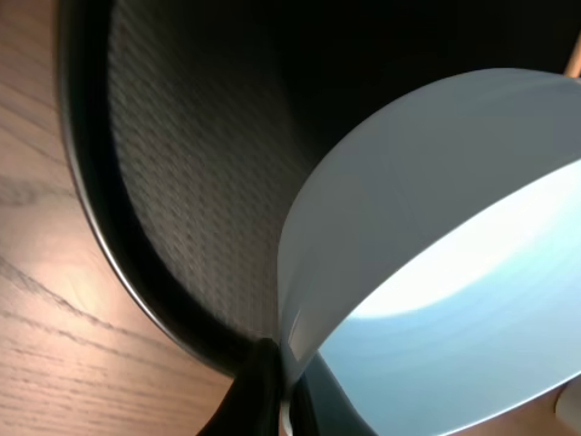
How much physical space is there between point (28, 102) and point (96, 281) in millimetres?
87

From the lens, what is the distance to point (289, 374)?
3.00 inches

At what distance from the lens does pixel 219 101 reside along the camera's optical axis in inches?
6.95

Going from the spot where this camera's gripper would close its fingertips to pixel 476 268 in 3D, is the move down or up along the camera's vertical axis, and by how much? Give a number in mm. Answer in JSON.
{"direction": "up", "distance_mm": 19}

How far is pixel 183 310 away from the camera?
202 millimetres

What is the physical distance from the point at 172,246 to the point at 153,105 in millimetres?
67

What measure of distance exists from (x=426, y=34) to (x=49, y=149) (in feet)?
0.608

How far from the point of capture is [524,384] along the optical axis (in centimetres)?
11.2

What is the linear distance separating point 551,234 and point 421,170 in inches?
2.67

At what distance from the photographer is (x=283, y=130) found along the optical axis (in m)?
0.192

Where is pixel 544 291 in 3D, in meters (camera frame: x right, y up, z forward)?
(0.071, -0.020, 0.110)

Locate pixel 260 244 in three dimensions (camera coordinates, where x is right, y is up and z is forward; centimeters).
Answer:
(-1.6, -1.4, 21.0)

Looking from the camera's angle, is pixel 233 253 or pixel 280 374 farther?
pixel 233 253

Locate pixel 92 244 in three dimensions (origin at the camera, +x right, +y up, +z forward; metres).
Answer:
(-0.094, -0.012, 0.185)

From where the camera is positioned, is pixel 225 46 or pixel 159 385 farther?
pixel 159 385

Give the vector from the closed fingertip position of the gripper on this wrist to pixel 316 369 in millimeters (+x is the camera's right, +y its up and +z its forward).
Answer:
(7, 5, -21)

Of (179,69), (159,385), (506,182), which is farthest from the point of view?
(159,385)

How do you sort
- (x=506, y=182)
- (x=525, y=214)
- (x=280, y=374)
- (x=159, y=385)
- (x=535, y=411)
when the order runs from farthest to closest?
1. (x=535, y=411)
2. (x=159, y=385)
3. (x=525, y=214)
4. (x=280, y=374)
5. (x=506, y=182)

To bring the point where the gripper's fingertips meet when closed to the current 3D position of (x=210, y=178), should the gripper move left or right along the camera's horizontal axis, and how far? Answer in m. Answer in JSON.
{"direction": "left", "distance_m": 0.036}

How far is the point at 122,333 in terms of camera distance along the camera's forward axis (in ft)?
0.679

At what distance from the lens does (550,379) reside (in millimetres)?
109

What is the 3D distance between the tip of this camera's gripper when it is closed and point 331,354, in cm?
3.0

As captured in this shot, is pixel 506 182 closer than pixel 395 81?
Yes

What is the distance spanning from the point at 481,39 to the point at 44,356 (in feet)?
0.923

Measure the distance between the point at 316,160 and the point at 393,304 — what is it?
3.84 inches

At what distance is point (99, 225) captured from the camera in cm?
16.3

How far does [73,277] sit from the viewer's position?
0.615ft
